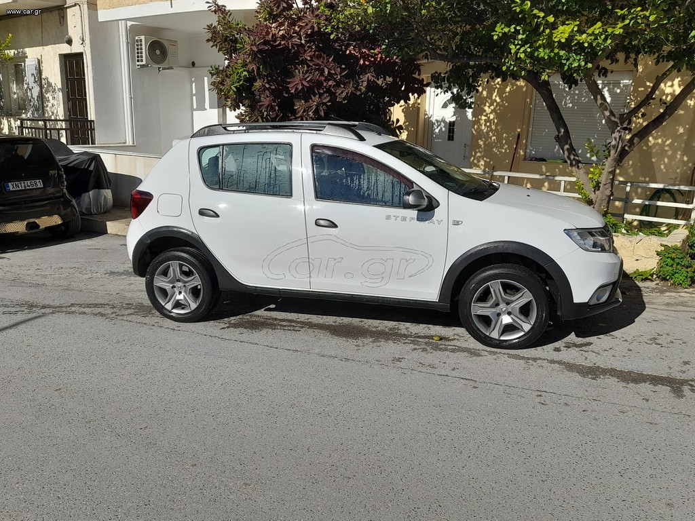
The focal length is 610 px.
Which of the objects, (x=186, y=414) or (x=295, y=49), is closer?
(x=186, y=414)

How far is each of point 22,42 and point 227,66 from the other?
432 inches

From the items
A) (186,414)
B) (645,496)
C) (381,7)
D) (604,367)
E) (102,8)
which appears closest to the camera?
(645,496)

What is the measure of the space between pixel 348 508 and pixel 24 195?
734 cm

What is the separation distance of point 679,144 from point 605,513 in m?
8.18

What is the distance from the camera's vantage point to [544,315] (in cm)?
485

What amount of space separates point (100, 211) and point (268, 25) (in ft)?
15.8

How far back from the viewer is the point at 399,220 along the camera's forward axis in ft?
16.3

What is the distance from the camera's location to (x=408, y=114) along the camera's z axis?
11.8 metres

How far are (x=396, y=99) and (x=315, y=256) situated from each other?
3.93 metres

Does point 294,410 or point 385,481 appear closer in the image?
point 385,481

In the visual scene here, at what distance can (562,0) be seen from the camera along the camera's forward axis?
19.2 feet

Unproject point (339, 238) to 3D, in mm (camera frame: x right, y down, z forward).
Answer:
(-65, -183, 5094)

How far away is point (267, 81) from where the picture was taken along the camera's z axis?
25.1ft

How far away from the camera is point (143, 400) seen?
4.16m

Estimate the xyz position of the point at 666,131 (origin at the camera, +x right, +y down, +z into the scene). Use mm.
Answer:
(4988, -2024, 9586)

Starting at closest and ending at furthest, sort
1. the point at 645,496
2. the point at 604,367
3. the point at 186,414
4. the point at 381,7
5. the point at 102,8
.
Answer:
the point at 645,496
the point at 186,414
the point at 604,367
the point at 381,7
the point at 102,8

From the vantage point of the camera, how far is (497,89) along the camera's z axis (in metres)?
10.8

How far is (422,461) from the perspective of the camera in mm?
3432

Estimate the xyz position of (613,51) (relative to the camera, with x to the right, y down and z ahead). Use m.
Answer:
(3.13, -2.45, 7.19)

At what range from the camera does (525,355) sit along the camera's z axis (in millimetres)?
4938

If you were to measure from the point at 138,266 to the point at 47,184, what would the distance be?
12.8 ft
